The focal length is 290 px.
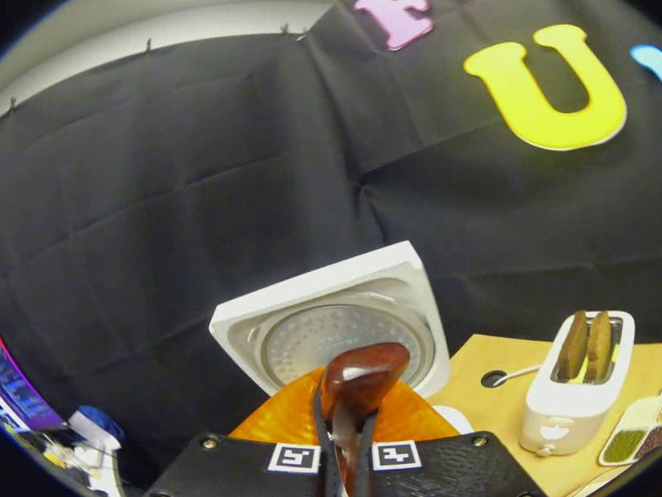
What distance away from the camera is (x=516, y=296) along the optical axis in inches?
21.27

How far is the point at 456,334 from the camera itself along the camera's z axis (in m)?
0.675

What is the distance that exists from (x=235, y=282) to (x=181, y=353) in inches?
11.80

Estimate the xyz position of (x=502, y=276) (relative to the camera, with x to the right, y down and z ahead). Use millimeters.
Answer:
(394, 74, 558)

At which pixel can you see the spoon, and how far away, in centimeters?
[359, 380], 8.4 centimeters

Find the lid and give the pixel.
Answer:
(341, 328)

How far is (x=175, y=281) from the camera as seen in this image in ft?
2.228

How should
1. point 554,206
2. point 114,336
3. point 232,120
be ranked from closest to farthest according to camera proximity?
point 554,206 → point 114,336 → point 232,120

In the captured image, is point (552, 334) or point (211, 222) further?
point (211, 222)

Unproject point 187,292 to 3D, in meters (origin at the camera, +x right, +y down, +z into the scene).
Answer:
(-0.398, 0.137, 0.697)

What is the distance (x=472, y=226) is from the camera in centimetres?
59.1

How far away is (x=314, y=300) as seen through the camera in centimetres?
23.8

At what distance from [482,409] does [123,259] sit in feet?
3.028

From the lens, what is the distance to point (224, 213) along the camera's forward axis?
2.444 ft

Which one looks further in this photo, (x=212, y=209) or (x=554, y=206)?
(x=212, y=209)

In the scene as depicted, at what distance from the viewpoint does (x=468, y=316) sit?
0.642 meters

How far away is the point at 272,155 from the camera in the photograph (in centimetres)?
81.2

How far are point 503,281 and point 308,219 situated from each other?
570 millimetres

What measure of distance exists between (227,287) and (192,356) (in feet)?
0.874
